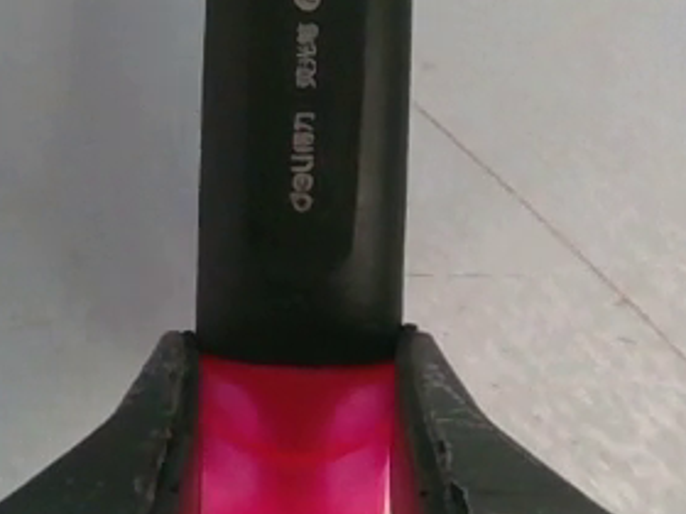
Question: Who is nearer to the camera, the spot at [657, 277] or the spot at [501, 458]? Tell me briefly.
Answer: Pretty sure it's the spot at [501, 458].

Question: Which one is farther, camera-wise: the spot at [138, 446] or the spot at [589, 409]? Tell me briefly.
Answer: The farther one is the spot at [589, 409].

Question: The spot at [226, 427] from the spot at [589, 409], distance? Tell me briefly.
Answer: Estimated: 2.9 inches.

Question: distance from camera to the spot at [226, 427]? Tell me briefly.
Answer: The camera is 5.4 inches from the spot at [226, 427].

